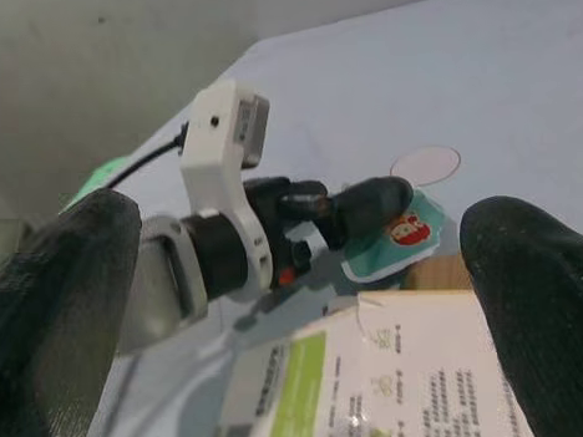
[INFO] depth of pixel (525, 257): 8.1 centimetres.
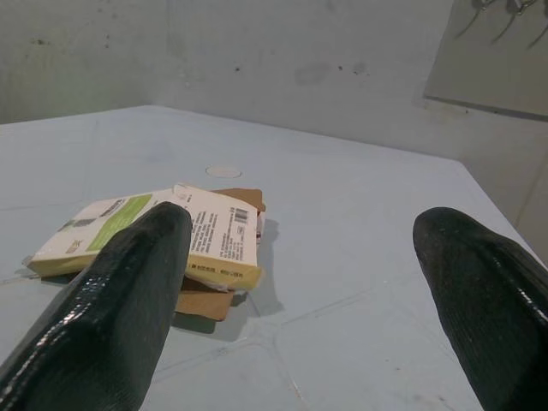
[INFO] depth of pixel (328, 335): 22.5 centimetres.
